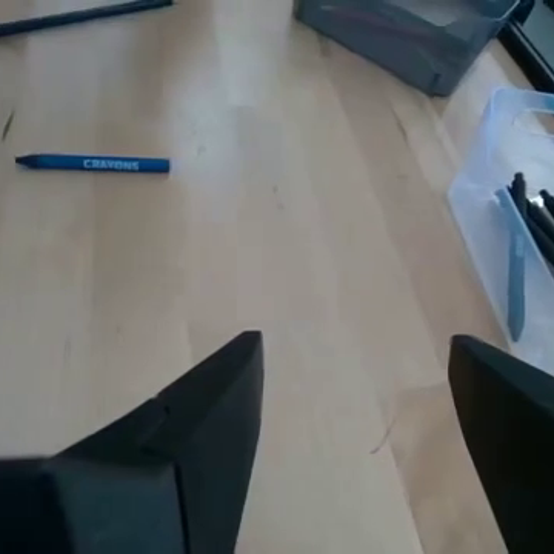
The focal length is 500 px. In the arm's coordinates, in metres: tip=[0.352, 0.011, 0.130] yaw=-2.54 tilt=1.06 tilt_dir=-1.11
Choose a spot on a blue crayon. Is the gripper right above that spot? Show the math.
Blue crayon: pixel (66, 162)
Spot straight below the gripper: (257, 520)
Offset right in the picture ≈ -0.131 m
Offset up in the picture ≈ 0.189 m
Picture right, in the arm's axes = (cos(yaw), sin(yaw)) = (cos(-2.54), sin(-2.54)) = (-0.824, -0.566)
Picture up, in the arm's axes = (-sin(yaw), cos(yaw)) = (0.566, -0.824)
Move = offset right × picture right + offset up × picture up = -0.131 × (-0.824, -0.566) + 0.189 × (0.566, -0.824) = (0.215, -0.082) m
Goal = tip + move = (0.352, 0.011) + (0.215, -0.082) = (0.567, -0.071) m
Distance to move = √(0.215² + (-0.082)²) = 0.230 m
Lined up (within 0.02 m)? 0.230 ≥ 0.02, so no
